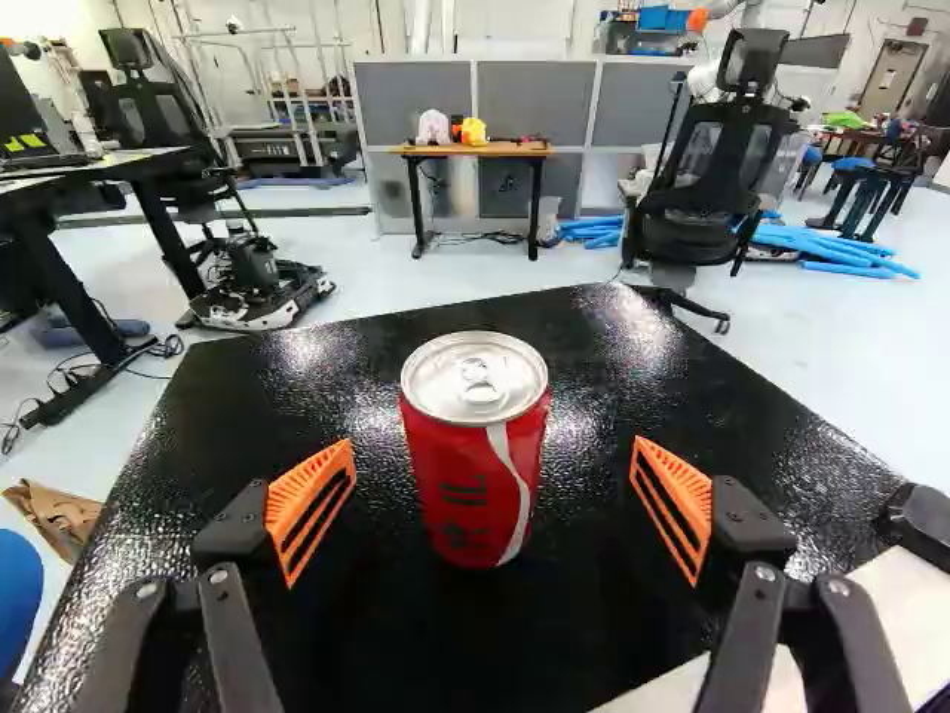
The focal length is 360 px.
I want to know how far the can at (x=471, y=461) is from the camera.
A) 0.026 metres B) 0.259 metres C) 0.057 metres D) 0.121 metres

D) 0.121 metres

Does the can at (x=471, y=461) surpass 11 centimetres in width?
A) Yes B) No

B) No

